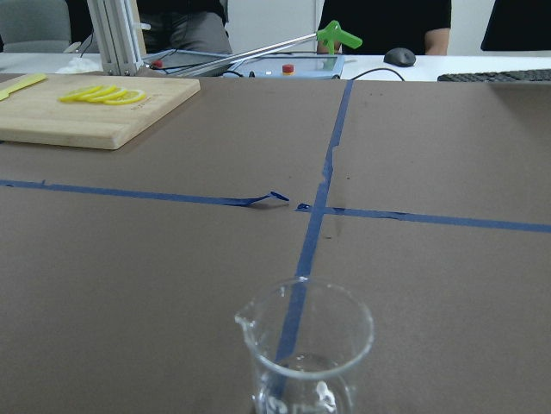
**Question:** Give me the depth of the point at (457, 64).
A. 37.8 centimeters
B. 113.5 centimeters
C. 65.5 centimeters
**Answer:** B

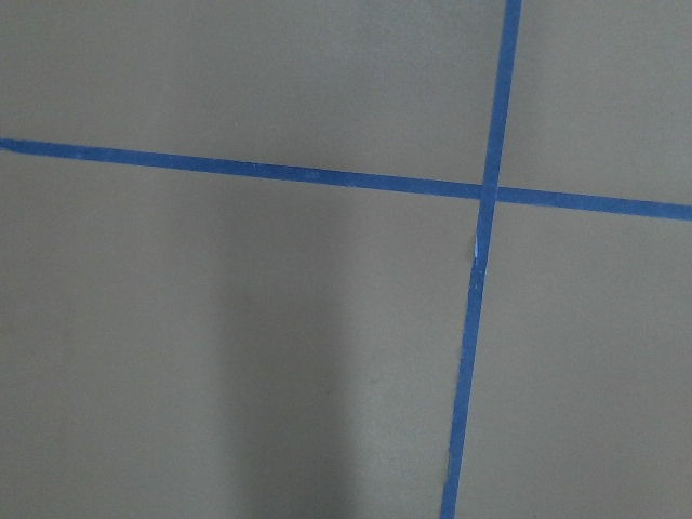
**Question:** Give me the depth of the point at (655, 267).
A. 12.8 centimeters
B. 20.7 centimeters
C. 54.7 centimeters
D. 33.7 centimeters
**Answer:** D

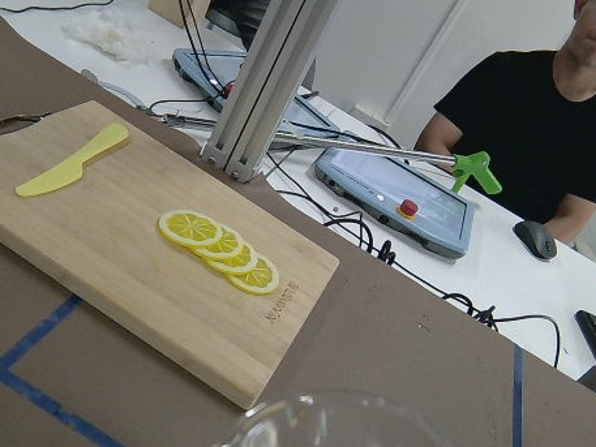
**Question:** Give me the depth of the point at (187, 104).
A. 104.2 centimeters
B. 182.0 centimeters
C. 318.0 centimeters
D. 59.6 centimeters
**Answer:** A

